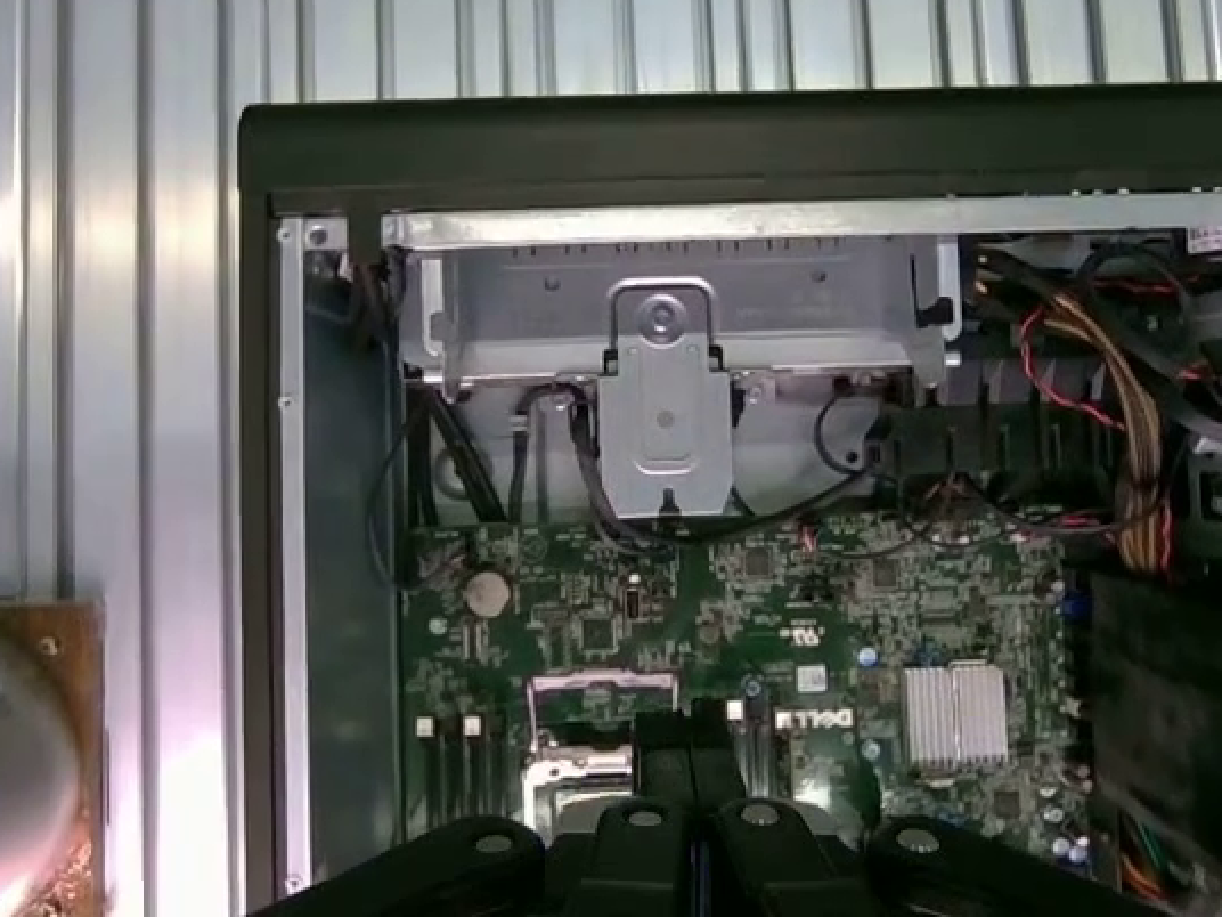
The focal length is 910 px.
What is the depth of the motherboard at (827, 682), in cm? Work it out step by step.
Physical span ≈ 30.5 cm
Endpoints: (402, 662), (1067, 694)
Apparent span = √((1067 - 402)² + (694 - 662)²) = 666 px
Distance = focal length × physical span / apparent span = 910 × 30.5 / 666 = 41.7 cm
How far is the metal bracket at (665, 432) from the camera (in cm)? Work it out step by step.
Physical span ≈ 8.3 cm
Endpoints: (660, 287), (669, 513)
Apparent span = √((669 - 660)² + (513 - 287)²) = 226 px
Distance = focal length × physical span / apparent span = 910 × 8.3 / 226 = 33.4 cm
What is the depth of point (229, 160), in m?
0.45
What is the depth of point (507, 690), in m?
0.41
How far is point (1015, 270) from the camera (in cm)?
31.6
